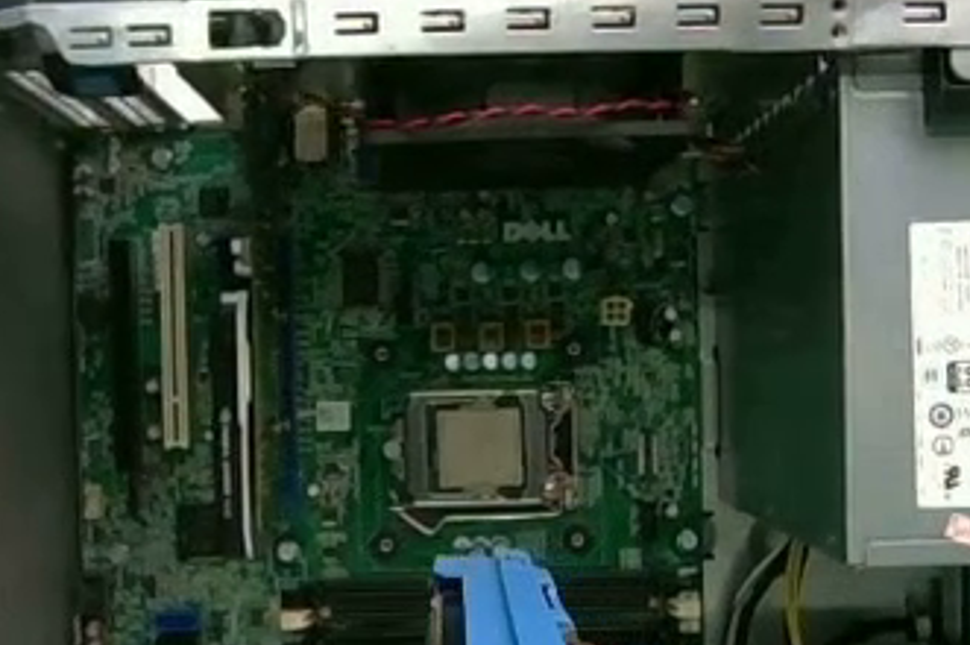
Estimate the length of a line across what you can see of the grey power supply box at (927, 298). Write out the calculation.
Physical span ≈ 13.4 cm
Opposite edges: (927, 68), (927, 564)
Span in the image = 564 - 68 = 496 px
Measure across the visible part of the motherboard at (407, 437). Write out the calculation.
Physical span ≈ 24.3 cm
Opposite edges: (80, 443), (701, 432)
Span in the image = √((701 - 80)² + (443 - 432)²) = 621 px
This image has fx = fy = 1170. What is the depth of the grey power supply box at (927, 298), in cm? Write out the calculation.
Distance = focal length × physical span / span in the image = 1170 × 13.4 / 496 = 31.6 cm
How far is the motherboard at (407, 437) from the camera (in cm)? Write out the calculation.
Distance = focal length × physical span / span in the image = 1170 × 24.3 / 621 = 45.8 cm
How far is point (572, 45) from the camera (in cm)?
29.8
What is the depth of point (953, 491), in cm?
31.5
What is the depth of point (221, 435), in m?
0.384
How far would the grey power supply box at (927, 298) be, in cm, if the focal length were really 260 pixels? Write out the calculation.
Distance = focal length × physical span / span in the image = 260 × 13.4 / 496 = 7.0 cm
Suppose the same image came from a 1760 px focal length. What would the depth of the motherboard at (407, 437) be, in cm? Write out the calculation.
Distance = focal length × physical span / span in the image = 1760 × 24.3 / 621 = 68.9 cm
